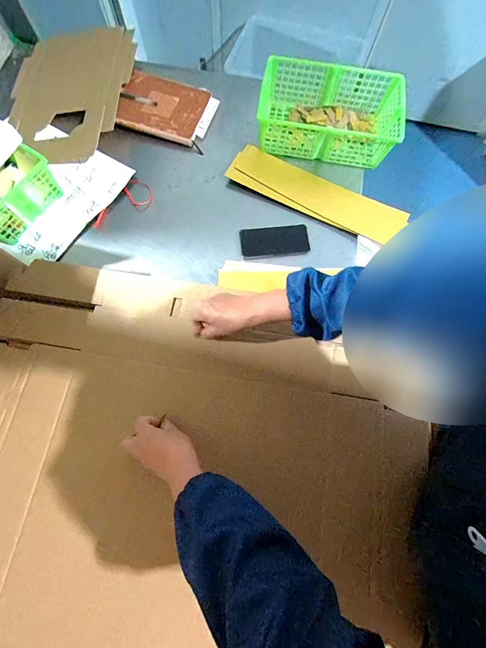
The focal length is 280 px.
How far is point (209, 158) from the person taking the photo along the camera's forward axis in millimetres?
717

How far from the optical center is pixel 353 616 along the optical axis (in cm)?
39.1

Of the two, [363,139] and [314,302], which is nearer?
[314,302]

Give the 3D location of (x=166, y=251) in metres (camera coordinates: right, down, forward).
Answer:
(-0.186, -0.172, 0.659)

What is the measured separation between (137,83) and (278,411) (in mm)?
899

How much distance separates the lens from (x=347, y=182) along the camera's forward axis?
0.772m

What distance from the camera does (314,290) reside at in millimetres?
394

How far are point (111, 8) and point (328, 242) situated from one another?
171.3 cm

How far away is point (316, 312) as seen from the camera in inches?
16.07

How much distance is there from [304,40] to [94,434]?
192.3 cm

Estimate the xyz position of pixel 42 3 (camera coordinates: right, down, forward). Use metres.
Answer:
(-0.989, -1.567, 1.336)

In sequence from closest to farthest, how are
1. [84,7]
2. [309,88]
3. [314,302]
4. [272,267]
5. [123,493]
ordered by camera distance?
[314,302], [123,493], [272,267], [309,88], [84,7]

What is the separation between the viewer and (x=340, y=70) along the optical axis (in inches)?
26.72

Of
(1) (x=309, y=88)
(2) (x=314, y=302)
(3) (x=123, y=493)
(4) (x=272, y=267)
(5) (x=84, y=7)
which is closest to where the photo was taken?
(2) (x=314, y=302)

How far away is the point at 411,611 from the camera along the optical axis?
388 mm

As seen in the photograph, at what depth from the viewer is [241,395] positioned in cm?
50.4

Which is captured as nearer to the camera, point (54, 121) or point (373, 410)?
point (373, 410)

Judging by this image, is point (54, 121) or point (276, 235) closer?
point (276, 235)

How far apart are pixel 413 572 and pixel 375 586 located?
59 millimetres

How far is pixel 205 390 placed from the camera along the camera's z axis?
1.642 ft

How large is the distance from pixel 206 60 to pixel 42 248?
1.600m

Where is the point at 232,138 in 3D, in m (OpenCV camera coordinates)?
(-0.032, -0.497, 0.747)

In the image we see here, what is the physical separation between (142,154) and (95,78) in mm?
238
